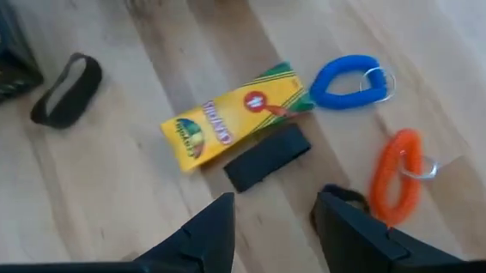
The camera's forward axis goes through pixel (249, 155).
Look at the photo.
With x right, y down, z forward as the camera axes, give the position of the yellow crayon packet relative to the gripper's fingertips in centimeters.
(-4.4, -3.2, 6.5)
